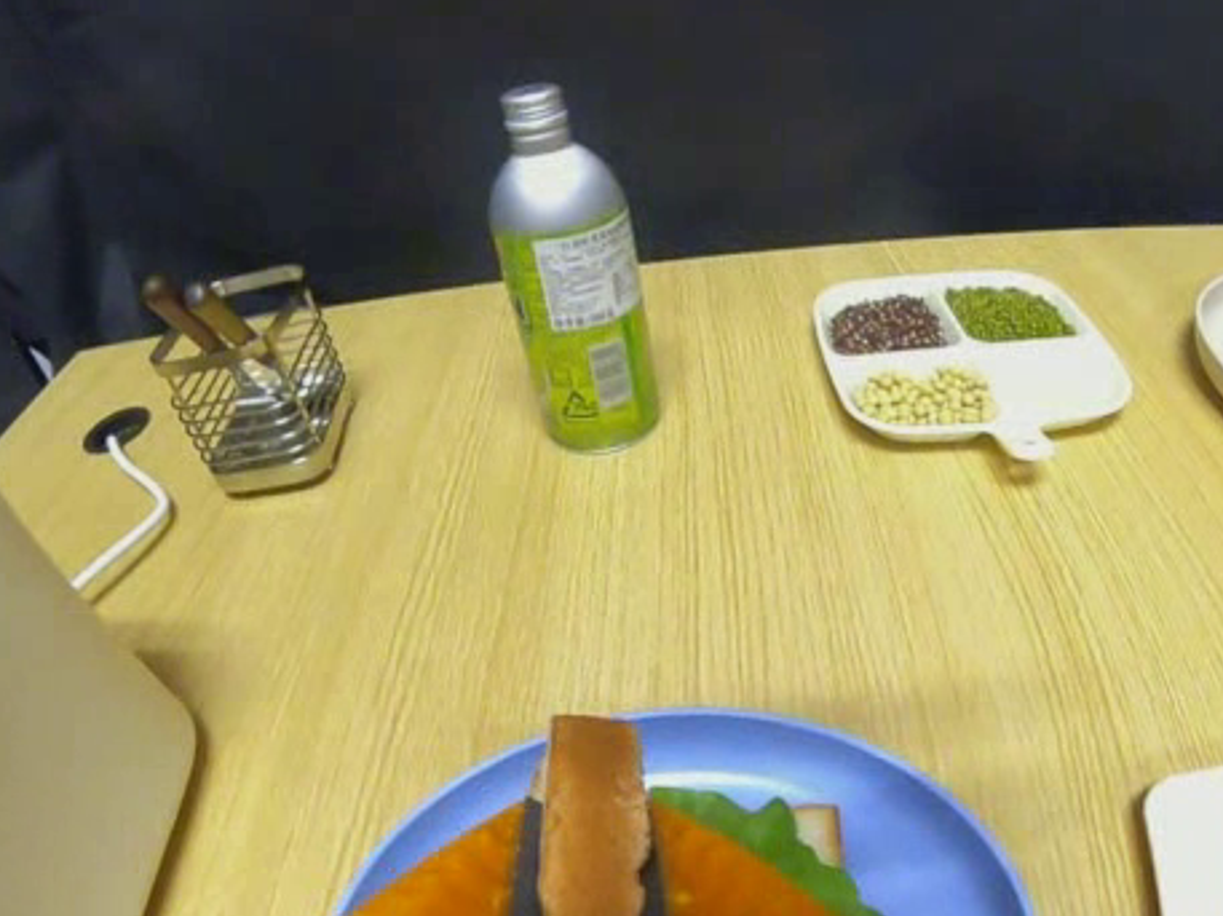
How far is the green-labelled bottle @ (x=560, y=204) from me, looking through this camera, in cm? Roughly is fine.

38 cm

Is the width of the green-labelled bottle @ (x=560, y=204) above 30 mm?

Yes

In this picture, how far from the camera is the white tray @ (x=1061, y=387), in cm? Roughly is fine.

41 cm

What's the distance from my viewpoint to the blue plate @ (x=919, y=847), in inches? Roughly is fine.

9 in

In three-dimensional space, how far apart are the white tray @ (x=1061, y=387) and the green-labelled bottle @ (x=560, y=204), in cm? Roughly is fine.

28 cm

